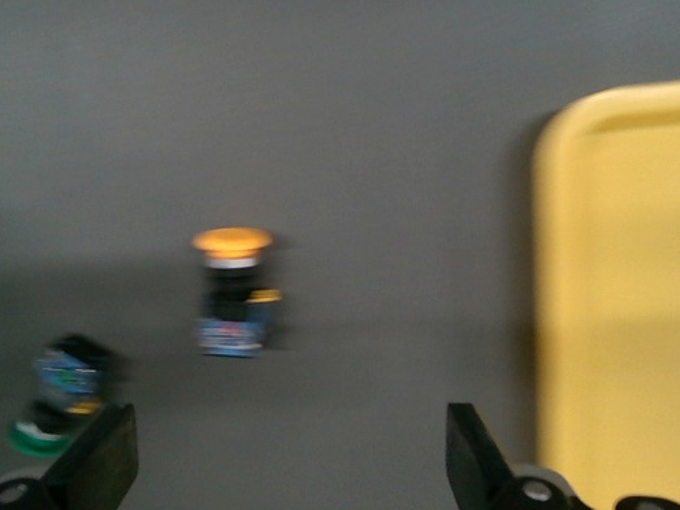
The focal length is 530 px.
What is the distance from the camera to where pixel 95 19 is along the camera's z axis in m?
0.316

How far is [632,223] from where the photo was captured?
1.078 ft

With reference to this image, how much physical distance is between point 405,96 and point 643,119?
0.134 meters

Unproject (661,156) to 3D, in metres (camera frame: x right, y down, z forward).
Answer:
(0.191, -0.059, 0.319)

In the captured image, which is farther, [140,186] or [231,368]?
[231,368]

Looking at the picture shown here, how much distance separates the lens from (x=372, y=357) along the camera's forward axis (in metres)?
0.361

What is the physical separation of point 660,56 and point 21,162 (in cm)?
40.3

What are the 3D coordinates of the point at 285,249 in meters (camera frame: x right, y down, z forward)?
(-0.036, -0.004, 0.347)

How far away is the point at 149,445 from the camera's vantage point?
386mm

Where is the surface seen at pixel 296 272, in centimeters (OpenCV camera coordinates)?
(-2.9, 1.2, 35.0)

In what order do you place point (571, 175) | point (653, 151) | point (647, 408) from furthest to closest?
point (647, 408)
point (653, 151)
point (571, 175)

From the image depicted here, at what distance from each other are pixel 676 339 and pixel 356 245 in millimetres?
212

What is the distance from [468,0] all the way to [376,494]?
0.334 meters

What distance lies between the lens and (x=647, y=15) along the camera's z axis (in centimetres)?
30.3

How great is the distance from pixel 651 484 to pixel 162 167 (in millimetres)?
391

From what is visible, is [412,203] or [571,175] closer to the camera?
[571,175]

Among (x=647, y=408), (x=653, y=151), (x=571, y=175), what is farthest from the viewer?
(x=647, y=408)

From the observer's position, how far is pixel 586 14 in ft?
1.000

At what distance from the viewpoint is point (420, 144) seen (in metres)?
0.326

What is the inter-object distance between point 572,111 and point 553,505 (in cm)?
23.8

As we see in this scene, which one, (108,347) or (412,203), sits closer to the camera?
(412,203)

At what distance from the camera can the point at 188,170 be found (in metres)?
0.337

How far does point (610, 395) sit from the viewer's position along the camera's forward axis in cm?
35.6
